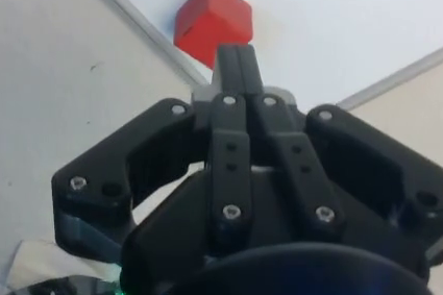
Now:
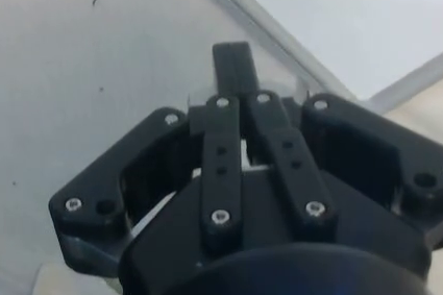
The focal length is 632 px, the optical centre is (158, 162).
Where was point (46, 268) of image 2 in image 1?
[26, 244]
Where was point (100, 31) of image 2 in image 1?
[96, 88]
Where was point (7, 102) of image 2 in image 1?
[18, 129]
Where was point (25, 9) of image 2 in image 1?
[44, 71]
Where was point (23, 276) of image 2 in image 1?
[4, 251]
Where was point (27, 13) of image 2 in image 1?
[45, 73]
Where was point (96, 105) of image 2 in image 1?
[85, 133]
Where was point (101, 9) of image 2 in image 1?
[99, 74]
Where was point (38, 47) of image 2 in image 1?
[48, 94]
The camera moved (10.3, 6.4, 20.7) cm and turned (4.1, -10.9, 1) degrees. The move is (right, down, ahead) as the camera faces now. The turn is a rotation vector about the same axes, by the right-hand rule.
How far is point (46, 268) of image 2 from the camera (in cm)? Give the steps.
Match in image 1: (26, 244)
Lens distortion: small
Corrected for the turn = (26, 244) rotated by (-4.1, 10.9, -1) degrees = (149, 290)
Parallax in x = 149 − 46 = 103 px
Pixels from centre = 149 − 158 = -9 px
Depth = (focal length × move right − pixels from centre × move ahead) / parallax = (632 × 10.3 − (-9) × 20.7) / 103 = (6509.6 − (-186.3)) / 103 = 6695.9 / 103 = 65.0 cm
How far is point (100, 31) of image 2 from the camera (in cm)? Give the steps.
Match in image 1: (96, 88)
Lens distortion: small
Corrected for the turn = (96, 88) rotated by (-4.1, 10.9, -1) degrees = (216, 134)
Parallax in x = 216 − 100 = 116 px
Pixels from centre = 216 − 158 = 58 px
Depth = (focal length × move right − pixels from centre × move ahead) / parallax = (632 × 10.3 − 58 × 20.7) / 116 = (6509.6 − 1200.6) / 116 = 5309 / 116 = 45.8 cm
